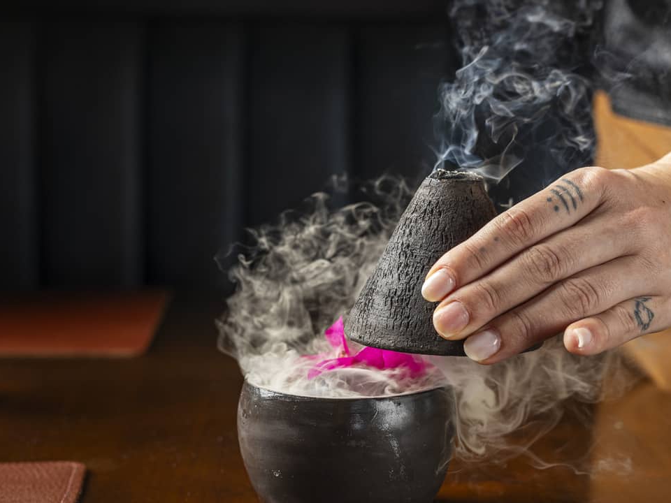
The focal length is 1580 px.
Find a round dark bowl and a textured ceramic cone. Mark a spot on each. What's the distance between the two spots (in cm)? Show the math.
Round dark bowl: pixel (344, 455), depth ≈ 91.4 cm
Textured ceramic cone: pixel (412, 262), depth ≈ 91.1 cm
Offset in the image plane ≈ 11.8 cm
Depth offset = 91.4 - 91.1 = 0.3 cm
Straight-line distance = sqrt(offset in the image plane^2 + depth offset^2) = sqrt(11.8^2 + 0.3^2) = 11.8 cm
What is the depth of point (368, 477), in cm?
91.9
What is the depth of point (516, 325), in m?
0.912
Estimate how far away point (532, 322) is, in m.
0.917
